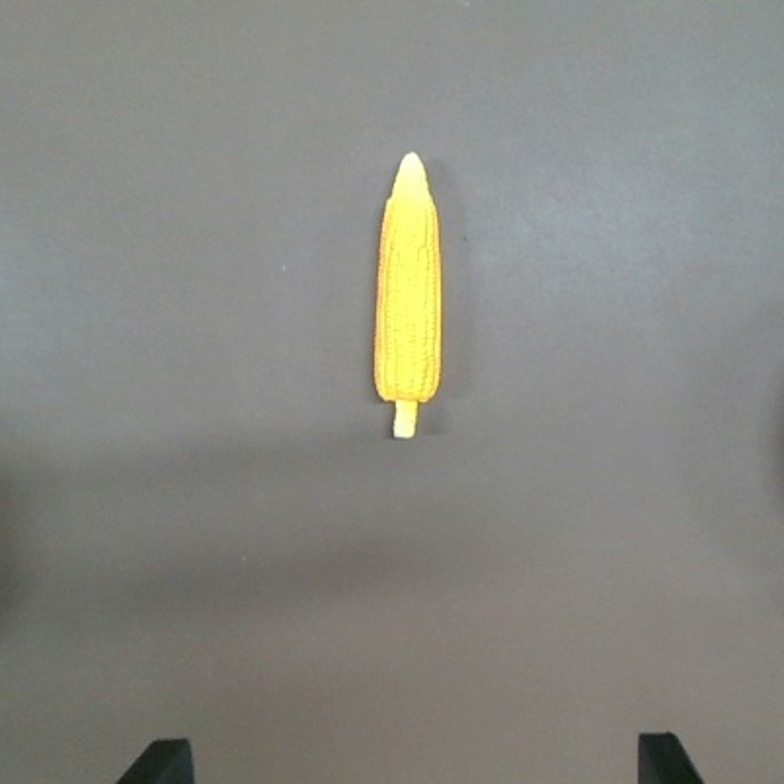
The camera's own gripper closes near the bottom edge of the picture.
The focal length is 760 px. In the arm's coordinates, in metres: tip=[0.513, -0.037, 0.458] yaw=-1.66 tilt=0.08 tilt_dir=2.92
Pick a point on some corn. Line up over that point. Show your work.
Corn: at (408, 293)
Going straight down, the gripper lands at: (456, 433)
Gap right in the picture ≈ -0.033 m
Gap up in the picture ≈ 0.110 m
Picture right, in the arm's axes = (cos(yaw), sin(yaw)) = (cos(-1.66), sin(-1.66)) = (-0.089, -0.996)
Picture up, in the arm's axes = (-sin(yaw), cos(yaw)) = (0.996, -0.089)
Move = gap right × picture right + gap up × picture up = -0.033 × (-0.089, -0.996) + 0.110 × (0.996, -0.089) = (0.112, 0.023) m
Target = tip + move = (0.513, -0.037) + (0.112, 0.023) = (0.625, -0.014) m
Distance to move = √(0.112² + 0.023²) = 0.114 m
Lined up already (within 0.02 m)? 0.114 ≥ 0.02, so no
